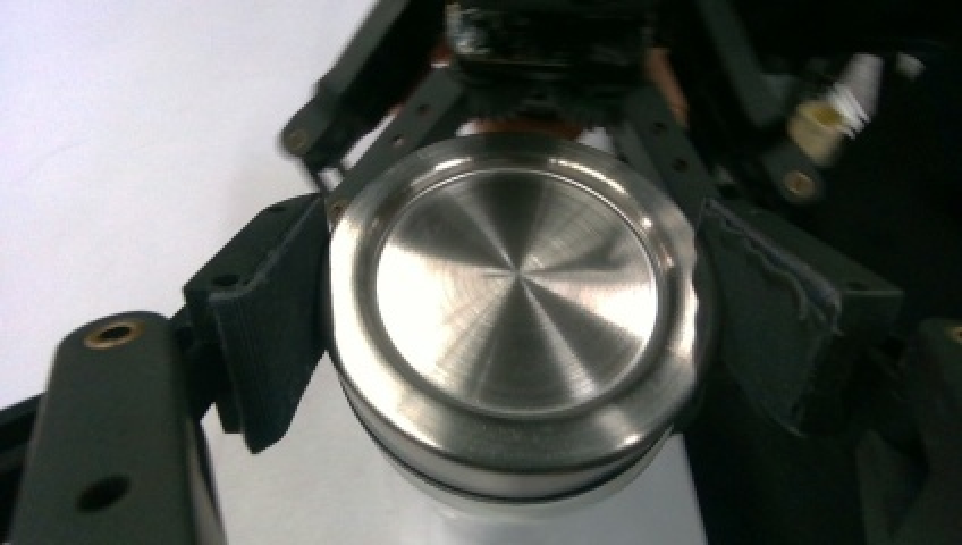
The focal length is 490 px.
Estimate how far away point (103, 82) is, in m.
0.361
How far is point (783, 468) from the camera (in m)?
0.200
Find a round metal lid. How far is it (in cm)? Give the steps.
Location: (516, 303)
Edge pixels: (335, 323), (695, 307)
Size in pixels = √((695 − 335)² + (323 − 307)²) = 360 px
Physical size ≈ 6.8 cm
Distance = focal length × physical size / size in pixels = 490 × 6.8 / 360 = 9.3 cm
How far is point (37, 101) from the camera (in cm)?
35.1
